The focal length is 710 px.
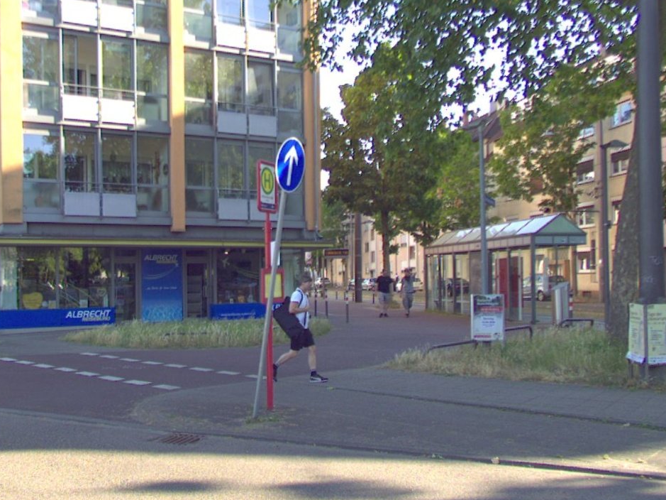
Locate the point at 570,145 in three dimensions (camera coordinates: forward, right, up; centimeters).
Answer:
(4447, 1330, 584)

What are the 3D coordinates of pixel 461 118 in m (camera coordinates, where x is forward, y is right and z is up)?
(16.83, 2.78, 2.85)

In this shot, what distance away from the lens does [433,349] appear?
16338 millimetres

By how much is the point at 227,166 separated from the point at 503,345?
41.8 feet

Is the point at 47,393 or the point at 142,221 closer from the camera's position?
the point at 47,393

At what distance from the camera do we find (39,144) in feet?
67.0

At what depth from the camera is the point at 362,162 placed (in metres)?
36.2

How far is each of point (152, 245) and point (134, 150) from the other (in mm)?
2846

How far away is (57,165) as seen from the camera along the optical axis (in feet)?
68.3

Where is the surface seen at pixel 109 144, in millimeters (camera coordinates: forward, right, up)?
(21753, -7083, 3292)

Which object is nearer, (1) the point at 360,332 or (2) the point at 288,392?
(2) the point at 288,392

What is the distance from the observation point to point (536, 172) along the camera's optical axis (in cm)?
4443

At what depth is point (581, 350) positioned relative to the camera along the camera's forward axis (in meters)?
13.3

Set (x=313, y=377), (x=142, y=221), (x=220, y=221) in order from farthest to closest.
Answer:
(x=220, y=221) → (x=142, y=221) → (x=313, y=377)

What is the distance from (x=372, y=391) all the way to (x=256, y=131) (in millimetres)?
14319

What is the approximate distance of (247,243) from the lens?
2293 cm

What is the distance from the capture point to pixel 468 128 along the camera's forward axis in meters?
15.3

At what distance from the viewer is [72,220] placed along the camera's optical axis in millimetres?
19502

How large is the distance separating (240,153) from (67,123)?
667 centimetres

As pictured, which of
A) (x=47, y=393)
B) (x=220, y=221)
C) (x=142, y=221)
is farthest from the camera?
(x=220, y=221)

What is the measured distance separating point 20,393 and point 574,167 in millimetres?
38998

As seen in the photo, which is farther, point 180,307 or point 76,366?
point 180,307

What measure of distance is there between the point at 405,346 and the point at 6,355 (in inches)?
358
